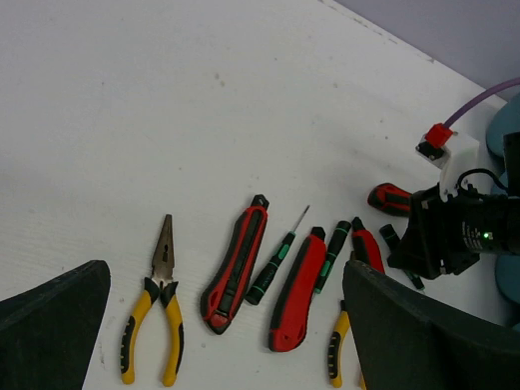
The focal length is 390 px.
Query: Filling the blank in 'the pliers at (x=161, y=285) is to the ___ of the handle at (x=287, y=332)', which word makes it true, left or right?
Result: Left
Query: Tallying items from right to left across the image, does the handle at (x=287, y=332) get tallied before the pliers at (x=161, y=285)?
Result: Yes
